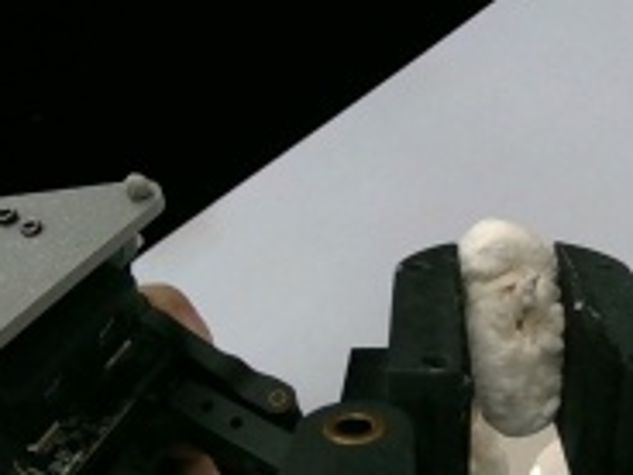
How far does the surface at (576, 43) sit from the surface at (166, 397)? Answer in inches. 12.8 in
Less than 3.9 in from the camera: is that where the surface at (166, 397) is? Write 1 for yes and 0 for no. 0
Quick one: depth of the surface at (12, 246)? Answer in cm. 17.3 cm
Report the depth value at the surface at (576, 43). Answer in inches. 16.6 in
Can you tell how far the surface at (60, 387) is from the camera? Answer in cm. 18.3 cm
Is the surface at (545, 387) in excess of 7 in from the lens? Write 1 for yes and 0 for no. 0
